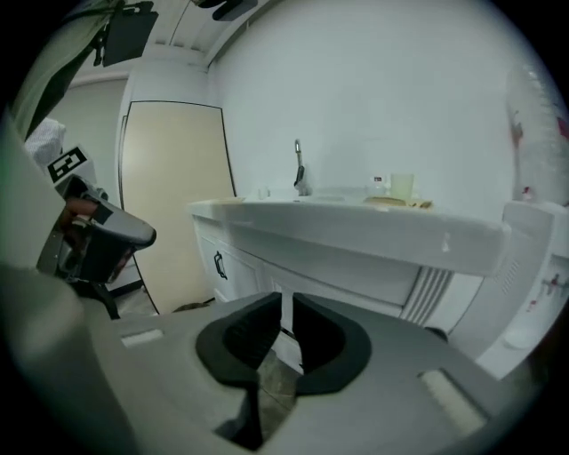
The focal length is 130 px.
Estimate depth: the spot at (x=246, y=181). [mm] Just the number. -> 1022
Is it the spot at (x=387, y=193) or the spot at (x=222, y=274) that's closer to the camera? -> spot at (x=387, y=193)
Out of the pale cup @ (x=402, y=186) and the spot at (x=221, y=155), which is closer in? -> pale cup @ (x=402, y=186)
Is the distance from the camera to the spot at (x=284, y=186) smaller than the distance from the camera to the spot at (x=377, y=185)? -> no
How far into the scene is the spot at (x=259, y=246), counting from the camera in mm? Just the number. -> 309
